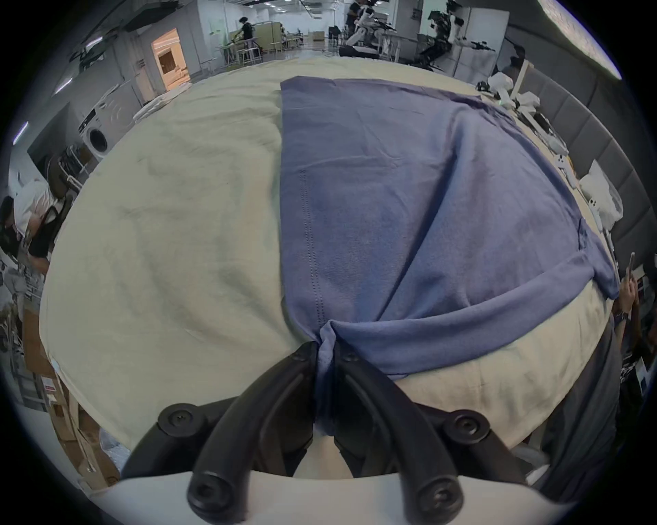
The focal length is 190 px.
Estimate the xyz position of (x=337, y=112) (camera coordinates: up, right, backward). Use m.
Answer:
(0.232, 0.013, -0.241)

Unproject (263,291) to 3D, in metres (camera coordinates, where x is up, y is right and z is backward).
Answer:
(-0.021, -0.049, -0.139)

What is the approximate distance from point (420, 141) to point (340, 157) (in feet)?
0.42

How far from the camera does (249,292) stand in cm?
14.0

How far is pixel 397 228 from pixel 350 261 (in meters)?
0.05

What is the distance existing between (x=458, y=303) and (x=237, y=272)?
17.7cm

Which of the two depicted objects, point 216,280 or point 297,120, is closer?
point 216,280

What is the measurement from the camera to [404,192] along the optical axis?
0.582 ft

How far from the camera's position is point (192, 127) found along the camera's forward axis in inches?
8.44

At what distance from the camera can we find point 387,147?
0.21 metres

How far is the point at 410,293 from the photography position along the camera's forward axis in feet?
0.46

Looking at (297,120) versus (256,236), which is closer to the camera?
(256,236)

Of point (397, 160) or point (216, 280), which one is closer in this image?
point (216, 280)

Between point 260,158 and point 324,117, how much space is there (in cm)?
14.8

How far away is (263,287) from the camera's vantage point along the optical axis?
0.14m

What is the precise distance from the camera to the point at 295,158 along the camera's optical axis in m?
0.20

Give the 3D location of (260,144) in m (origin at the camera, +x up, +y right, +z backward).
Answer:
(0.125, -0.072, -0.172)

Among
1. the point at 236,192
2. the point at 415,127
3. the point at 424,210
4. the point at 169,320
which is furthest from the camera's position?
the point at 415,127

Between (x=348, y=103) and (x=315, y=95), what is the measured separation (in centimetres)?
7.1

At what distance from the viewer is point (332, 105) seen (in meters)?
0.25

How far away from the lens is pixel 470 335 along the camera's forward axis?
0.399 ft

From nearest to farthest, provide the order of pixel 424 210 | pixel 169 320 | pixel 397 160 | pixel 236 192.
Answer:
pixel 169 320
pixel 236 192
pixel 424 210
pixel 397 160

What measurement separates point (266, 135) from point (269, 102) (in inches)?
4.70
